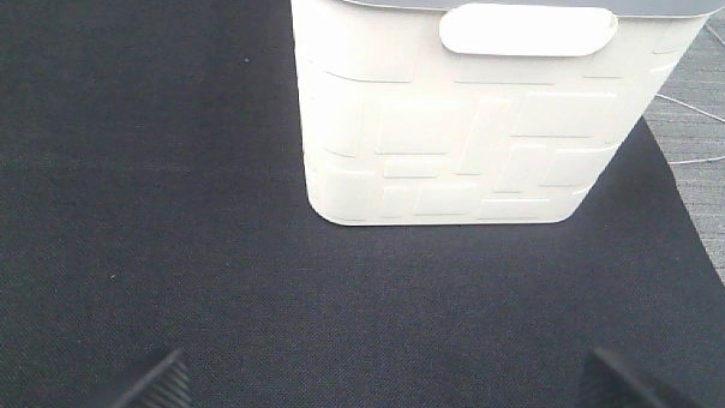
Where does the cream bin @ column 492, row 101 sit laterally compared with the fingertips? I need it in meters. right by 0.067
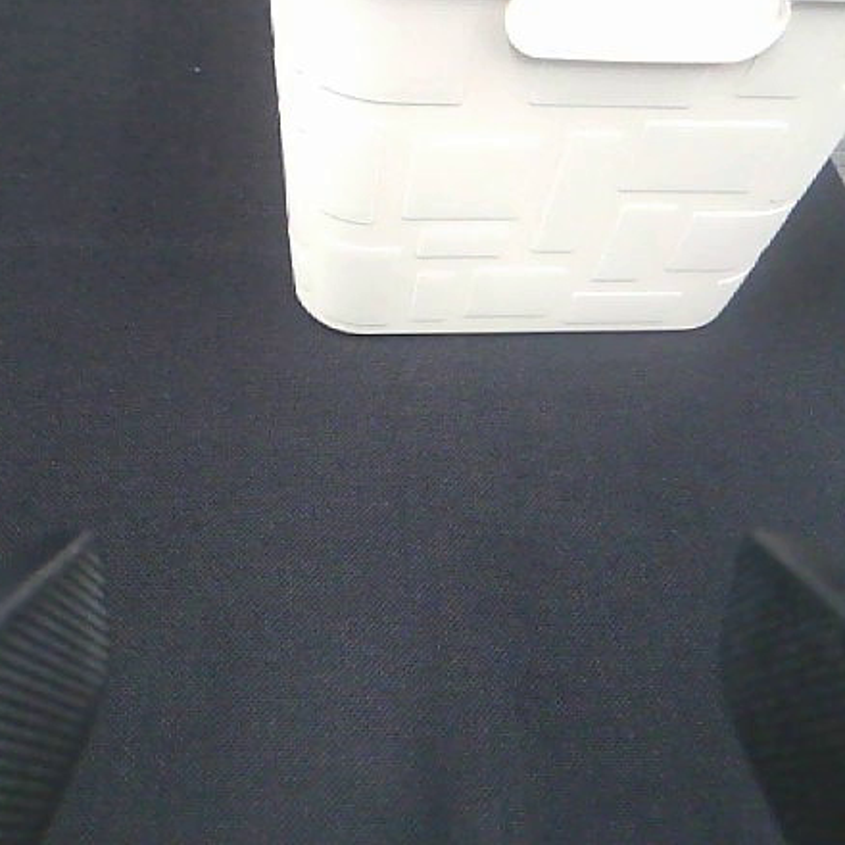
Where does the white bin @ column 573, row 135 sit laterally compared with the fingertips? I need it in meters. right by 0.061
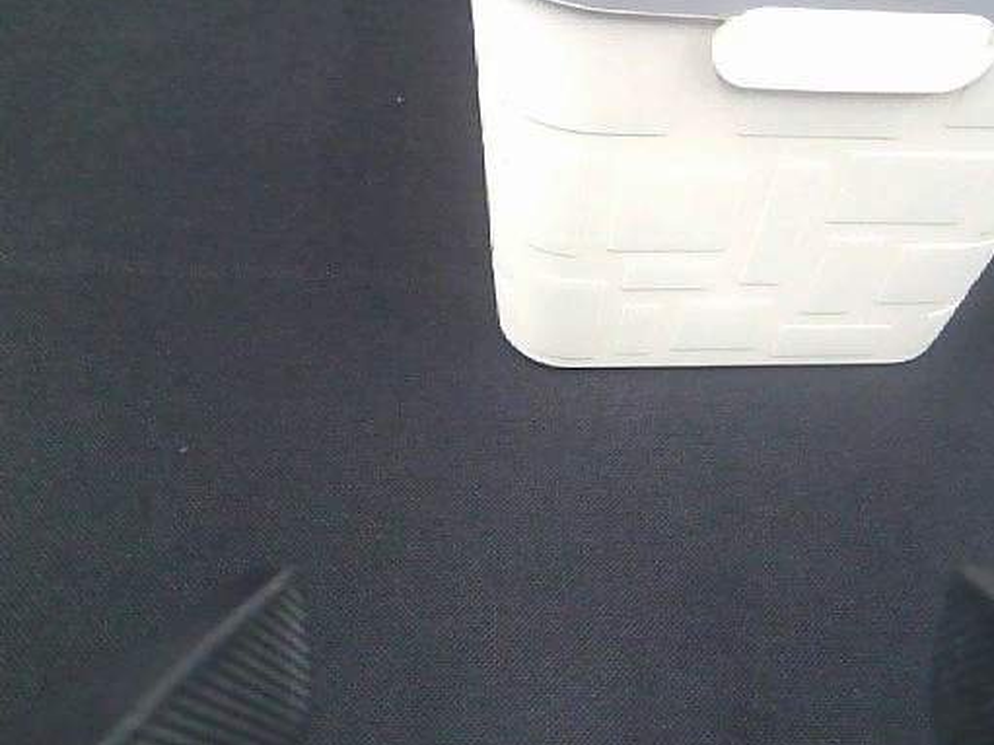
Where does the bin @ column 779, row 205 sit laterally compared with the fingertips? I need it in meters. right by 0.063
